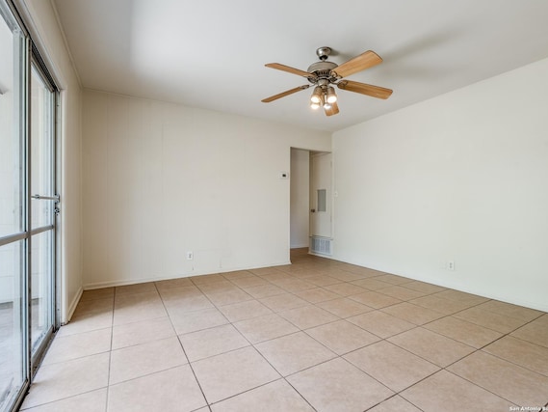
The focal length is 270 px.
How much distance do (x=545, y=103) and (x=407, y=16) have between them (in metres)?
1.97

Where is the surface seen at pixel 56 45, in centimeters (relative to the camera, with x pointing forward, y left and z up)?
(236, 181, 133)

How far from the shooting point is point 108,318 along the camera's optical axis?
2.82 meters

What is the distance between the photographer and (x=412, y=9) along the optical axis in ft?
7.04

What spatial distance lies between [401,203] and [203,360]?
3.70 m

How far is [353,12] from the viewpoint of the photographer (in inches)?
86.5

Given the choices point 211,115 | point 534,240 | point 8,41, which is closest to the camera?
point 8,41

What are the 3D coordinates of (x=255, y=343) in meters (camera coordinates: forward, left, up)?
(2.27, 0.15, -1.14)

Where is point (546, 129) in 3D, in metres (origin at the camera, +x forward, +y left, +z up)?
(2.84, -2.94, 0.82)

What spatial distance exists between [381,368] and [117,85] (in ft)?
14.0

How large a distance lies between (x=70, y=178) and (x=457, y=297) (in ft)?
15.4

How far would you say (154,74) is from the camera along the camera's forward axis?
3.35 m

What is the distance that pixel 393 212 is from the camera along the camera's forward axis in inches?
178

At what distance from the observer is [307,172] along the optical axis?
6866 millimetres

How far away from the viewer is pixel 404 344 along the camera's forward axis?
2213mm

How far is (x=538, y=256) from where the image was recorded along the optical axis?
2894mm

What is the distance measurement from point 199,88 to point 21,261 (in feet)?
9.13

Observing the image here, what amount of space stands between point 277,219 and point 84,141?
3164 mm

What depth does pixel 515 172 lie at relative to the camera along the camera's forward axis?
121 inches

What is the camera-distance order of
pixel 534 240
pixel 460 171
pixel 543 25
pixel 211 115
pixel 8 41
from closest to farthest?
pixel 8 41, pixel 543 25, pixel 534 240, pixel 460 171, pixel 211 115

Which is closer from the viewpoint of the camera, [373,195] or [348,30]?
[348,30]

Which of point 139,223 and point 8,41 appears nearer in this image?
point 8,41

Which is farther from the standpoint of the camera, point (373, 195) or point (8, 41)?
point (373, 195)
